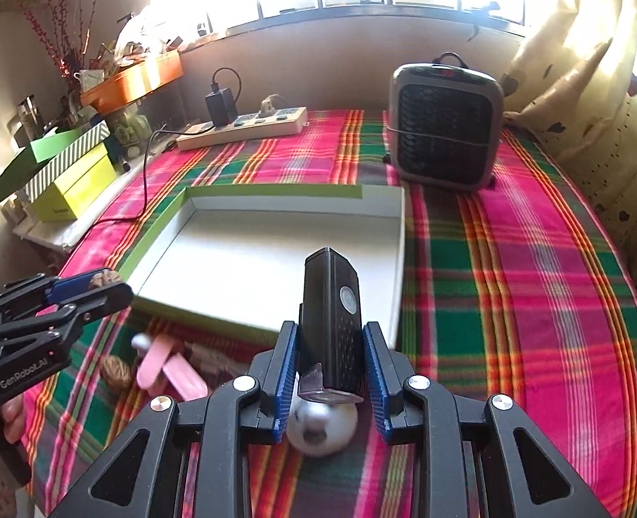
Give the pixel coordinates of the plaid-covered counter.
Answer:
(533, 272)

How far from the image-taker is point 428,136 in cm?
24.0

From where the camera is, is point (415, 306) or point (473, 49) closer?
point (415, 306)

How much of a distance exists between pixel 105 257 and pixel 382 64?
0.578 metres

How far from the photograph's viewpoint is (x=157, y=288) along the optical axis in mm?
237

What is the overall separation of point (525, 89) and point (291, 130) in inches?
16.96

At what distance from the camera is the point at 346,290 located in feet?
0.391

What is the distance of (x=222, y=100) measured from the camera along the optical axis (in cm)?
41.4

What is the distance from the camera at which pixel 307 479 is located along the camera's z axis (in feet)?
0.411

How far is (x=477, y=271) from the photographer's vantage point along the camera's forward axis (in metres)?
0.203

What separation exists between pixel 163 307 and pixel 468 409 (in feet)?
0.666

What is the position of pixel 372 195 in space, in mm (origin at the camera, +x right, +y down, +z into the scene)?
(48, -57, 242)

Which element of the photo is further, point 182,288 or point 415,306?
point 182,288

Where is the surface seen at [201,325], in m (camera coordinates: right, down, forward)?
(-0.087, 0.049, 0.192)

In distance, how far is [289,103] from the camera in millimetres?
557

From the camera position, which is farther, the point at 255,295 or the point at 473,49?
the point at 473,49

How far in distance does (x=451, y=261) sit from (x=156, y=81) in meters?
0.658

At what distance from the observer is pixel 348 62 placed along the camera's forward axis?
462mm

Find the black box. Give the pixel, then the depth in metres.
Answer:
(332, 318), 0.105 metres
